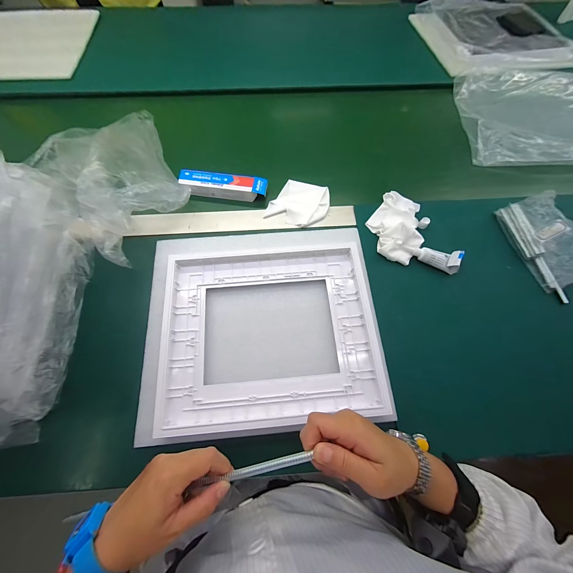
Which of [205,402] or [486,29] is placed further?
[486,29]

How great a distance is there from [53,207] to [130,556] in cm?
46.1

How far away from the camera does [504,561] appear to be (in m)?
0.236

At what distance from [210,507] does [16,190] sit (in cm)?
44.1

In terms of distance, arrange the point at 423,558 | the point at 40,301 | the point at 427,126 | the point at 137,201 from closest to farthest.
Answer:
the point at 423,558 → the point at 40,301 → the point at 137,201 → the point at 427,126

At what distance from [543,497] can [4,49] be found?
1863mm

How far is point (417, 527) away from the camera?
0.245 metres

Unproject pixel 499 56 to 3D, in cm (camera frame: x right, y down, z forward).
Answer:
(56.0, -60.3, 65.6)

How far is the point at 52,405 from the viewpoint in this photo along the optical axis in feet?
1.160

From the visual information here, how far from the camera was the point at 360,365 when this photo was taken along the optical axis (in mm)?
381

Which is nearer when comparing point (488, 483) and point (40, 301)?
point (488, 483)

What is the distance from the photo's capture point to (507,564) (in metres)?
0.235

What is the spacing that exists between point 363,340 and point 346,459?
194mm

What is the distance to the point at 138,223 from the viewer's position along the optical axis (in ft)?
1.596

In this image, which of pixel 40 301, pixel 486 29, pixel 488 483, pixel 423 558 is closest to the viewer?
pixel 423 558

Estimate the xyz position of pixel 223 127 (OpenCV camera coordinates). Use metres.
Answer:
(-0.178, -0.446, 0.703)

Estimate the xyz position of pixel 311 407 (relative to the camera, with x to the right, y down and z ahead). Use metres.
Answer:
(0.036, 0.172, 0.356)

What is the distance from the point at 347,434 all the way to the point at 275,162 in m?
0.684

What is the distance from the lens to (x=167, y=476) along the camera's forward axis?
0.753ft

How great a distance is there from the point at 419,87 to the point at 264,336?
2.612ft

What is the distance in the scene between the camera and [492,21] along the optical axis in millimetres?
715

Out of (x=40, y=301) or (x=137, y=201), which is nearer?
(x=40, y=301)

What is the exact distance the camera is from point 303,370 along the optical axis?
1.257 feet
